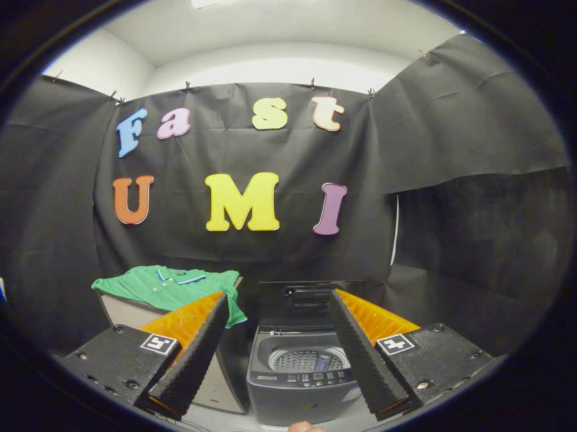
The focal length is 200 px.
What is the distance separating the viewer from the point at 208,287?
1.677 ft

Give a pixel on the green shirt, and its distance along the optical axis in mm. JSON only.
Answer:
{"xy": [162, 286], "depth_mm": 456}

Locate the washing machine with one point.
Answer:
(298, 368)

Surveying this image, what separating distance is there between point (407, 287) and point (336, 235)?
0.502 metres

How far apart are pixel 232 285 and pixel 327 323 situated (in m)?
0.417

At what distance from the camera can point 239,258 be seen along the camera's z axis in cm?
105.0

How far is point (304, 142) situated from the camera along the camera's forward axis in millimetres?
1006

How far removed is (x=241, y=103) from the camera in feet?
3.201

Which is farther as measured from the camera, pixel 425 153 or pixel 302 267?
pixel 302 267

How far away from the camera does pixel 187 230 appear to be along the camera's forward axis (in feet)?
3.331

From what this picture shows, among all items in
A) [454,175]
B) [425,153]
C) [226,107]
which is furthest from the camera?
[226,107]

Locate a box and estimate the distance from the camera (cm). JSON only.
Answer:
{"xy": [128, 313], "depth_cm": 31.1}

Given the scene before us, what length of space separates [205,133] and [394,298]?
56.21 inches

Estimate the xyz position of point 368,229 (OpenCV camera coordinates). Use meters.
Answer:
(0.431, 0.084, 1.038)

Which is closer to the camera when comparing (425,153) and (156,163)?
(425,153)

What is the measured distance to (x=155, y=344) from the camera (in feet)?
0.185

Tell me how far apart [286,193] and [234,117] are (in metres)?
0.582

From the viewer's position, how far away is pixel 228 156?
0.991 m

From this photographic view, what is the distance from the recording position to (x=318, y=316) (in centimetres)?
68.2

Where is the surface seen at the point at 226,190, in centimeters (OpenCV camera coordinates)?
(-31.5, -14.9, 100.1)
